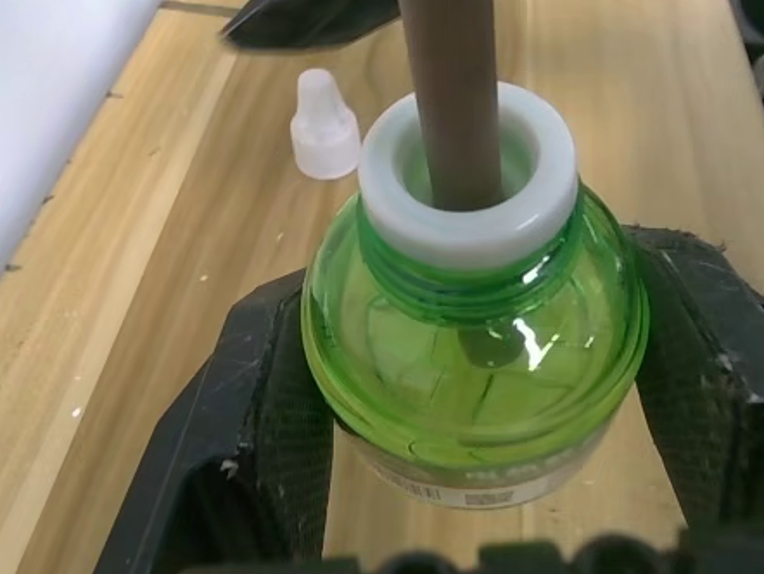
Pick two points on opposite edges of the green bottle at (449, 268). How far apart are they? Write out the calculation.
Physical size ≈ 4.9 cm
Endpoints: (374, 127), (562, 481)
Size in pixels = √((562 − 374)² + (481 − 127)²) = 401 px
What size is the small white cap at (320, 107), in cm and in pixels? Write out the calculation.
Physical size ≈ 4.7 cm
Endpoints: (314, 69), (332, 178)
Size in pixels = √((332 − 314)² + (178 − 69)²) = 110 px
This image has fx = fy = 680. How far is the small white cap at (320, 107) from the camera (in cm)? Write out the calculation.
Depth = focal length × physical size ÷ size in pixels = 680 × 4.7 ÷ 110 = 29.1 cm
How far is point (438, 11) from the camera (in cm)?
6.0
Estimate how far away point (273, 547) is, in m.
0.067
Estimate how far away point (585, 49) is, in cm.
35.2
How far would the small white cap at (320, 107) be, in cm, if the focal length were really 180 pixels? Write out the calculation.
Depth = focal length × physical size ÷ size in pixels = 180 × 4.7 ÷ 110 = 7.7 cm
